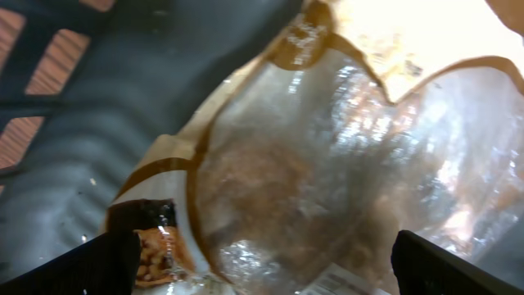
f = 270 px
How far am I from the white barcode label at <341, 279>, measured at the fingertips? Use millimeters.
40 millimeters
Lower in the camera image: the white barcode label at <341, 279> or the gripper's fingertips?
the white barcode label at <341, 279>
